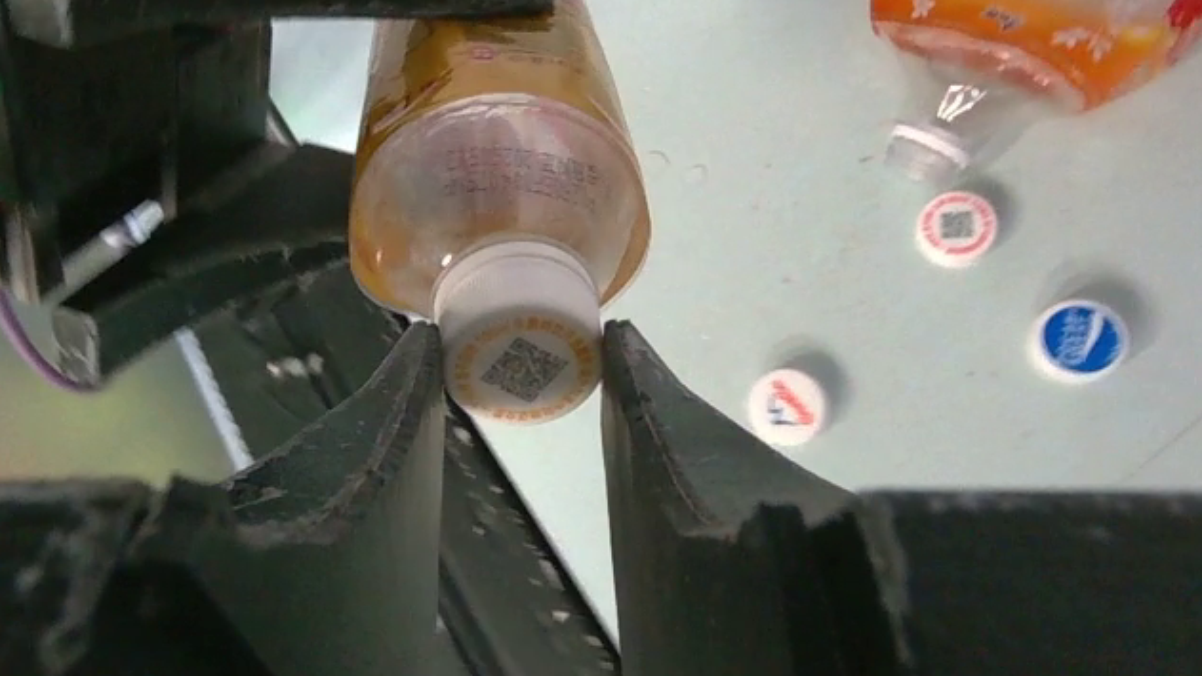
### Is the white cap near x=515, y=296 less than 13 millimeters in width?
no

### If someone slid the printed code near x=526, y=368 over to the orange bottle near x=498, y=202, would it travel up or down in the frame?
up

